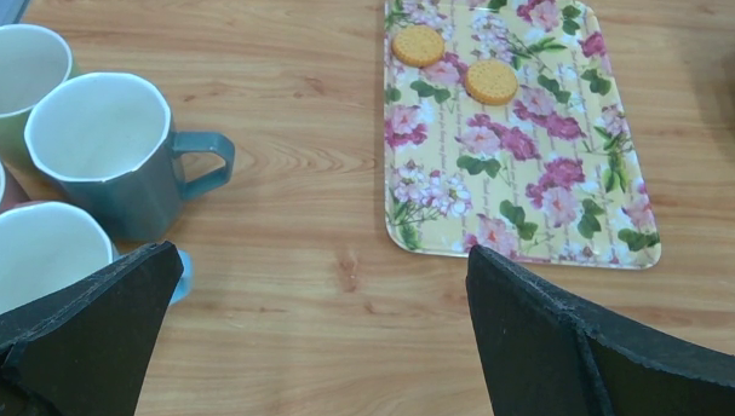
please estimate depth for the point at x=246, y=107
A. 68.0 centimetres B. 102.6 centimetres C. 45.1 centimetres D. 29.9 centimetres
C.
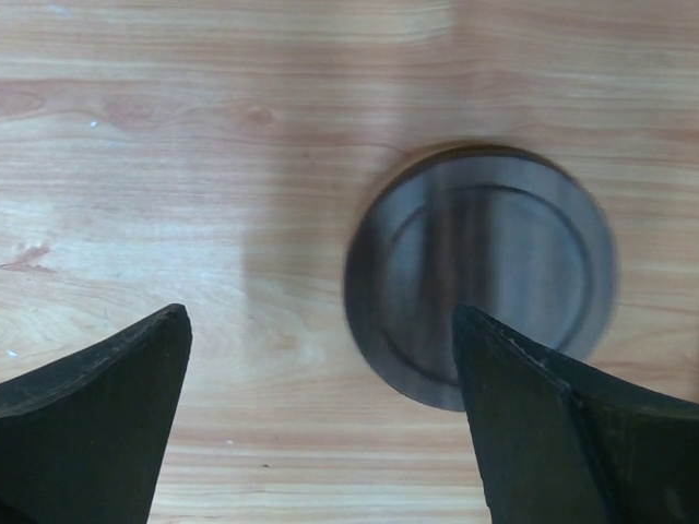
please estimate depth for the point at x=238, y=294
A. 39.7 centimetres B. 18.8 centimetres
B.
